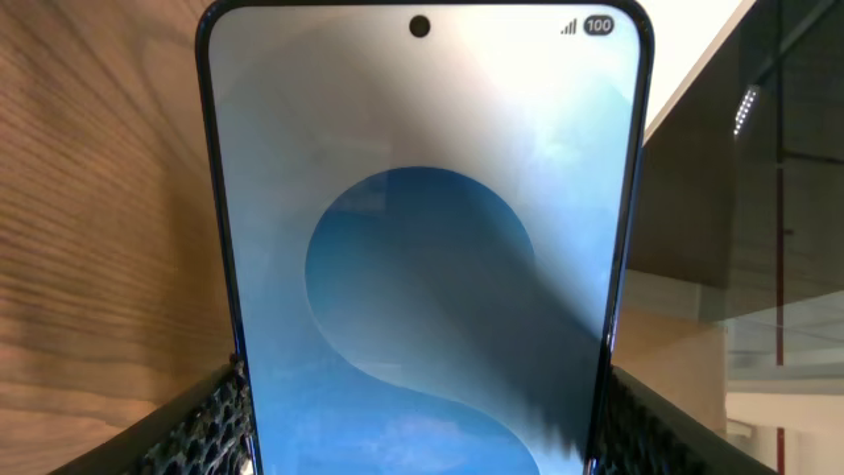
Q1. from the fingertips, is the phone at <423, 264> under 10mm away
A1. No

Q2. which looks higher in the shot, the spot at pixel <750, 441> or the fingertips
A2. The fingertips

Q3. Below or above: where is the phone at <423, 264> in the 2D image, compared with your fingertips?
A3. Above

